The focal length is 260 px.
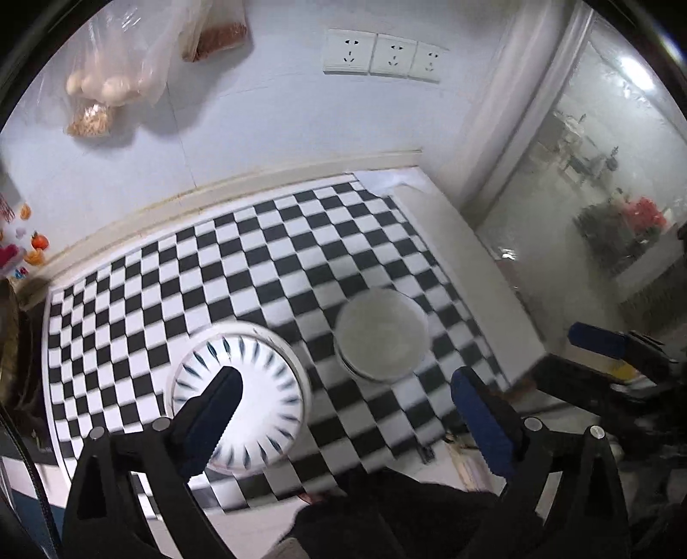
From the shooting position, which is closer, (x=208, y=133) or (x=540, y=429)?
(x=540, y=429)

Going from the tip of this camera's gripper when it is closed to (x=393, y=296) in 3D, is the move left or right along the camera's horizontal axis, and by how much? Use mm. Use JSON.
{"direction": "right", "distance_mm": 59}

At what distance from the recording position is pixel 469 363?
1.250ft

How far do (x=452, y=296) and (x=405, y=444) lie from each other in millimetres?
261

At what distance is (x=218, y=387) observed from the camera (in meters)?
0.09

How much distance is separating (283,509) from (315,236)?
0.46 meters

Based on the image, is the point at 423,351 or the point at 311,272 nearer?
the point at 423,351

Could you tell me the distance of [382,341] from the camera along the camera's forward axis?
29.3 centimetres

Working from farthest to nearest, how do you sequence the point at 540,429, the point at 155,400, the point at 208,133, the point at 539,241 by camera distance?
the point at 539,241 → the point at 208,133 → the point at 155,400 → the point at 540,429

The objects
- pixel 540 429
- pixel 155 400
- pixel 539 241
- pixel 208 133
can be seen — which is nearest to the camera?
pixel 540 429

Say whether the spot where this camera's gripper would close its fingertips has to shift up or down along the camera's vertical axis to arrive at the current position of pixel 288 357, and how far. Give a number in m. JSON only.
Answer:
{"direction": "down", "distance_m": 0.050}

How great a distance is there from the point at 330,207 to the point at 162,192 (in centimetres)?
34.9

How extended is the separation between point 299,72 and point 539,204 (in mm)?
534

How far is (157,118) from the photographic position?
0.27m

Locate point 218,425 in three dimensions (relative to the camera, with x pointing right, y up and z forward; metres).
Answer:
(-0.051, -0.054, 0.085)

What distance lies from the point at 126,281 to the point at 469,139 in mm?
769

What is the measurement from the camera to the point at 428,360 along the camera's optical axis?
378 millimetres

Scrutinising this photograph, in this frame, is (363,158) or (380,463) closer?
(380,463)

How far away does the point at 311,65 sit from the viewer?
311 millimetres

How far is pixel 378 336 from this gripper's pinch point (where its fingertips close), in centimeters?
17.0

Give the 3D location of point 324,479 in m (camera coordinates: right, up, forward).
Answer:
(-0.027, -0.250, 0.281)

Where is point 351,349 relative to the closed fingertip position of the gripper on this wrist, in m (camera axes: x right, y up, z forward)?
(0.007, -0.031, 0.155)

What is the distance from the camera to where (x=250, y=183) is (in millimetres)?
478

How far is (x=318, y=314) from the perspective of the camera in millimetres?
394

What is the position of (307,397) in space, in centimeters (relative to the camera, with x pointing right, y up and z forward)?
(-4.6, -13.0, 29.6)

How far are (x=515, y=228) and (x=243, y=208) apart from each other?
1.984 ft

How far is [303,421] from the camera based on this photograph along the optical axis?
28.4cm
